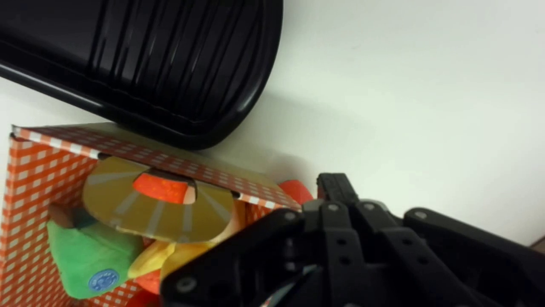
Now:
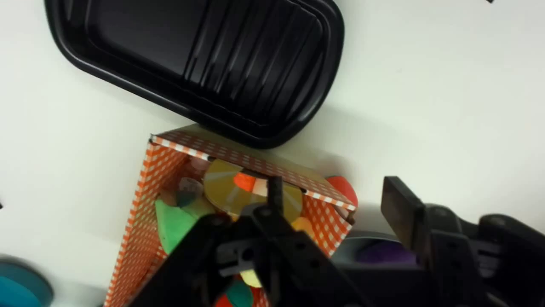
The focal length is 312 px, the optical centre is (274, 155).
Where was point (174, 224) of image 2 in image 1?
[72, 253]
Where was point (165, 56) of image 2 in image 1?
[64, 37]
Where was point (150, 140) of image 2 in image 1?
[12, 133]
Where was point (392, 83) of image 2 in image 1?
[347, 64]
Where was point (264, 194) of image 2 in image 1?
[175, 201]
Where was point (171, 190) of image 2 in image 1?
[65, 207]
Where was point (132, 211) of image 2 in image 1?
[2, 239]
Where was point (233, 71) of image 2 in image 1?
[153, 54]
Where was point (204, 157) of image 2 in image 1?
[93, 155]
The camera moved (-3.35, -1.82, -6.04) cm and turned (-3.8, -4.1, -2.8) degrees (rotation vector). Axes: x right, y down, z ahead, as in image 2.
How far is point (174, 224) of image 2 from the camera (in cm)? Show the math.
Match in image 1: (72, 253)
Lens distortion: small
With the camera's turn undone = (72, 253) rotated by (3.8, 4.1, 2.8) degrees = (102, 218)
Shift in x = 102 - 174 = -72 px
Pixels from centre = 102 - 274 = -172 px
Depth = (focal length * move right - pixels from centre * move ahead) / shift = (312 * (-3.35) - (-172) * (-6.04)) / (-72) = (-1045.2 - 1038.88) / (-72) = -2084.08 / (-72) = 28.9 cm
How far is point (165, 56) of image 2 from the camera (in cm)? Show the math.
Match in image 1: (64, 37)
Lens distortion: small
With the camera's turn undone = (64, 37) rotated by (3.8, 4.1, 2.8) degrees = (96, 9)
Shift in x = 96 - 165 = -69 px
Pixels from centre = 96 - 274 = -178 px
Depth = (focal length * move right - pixels from centre * move ahead) / shift = (312 * (-3.35) - (-178) * (-6.04)) / (-69) = (-1045.2 - 1075.12) / (-69) = -2120.32 / (-69) = 30.7 cm
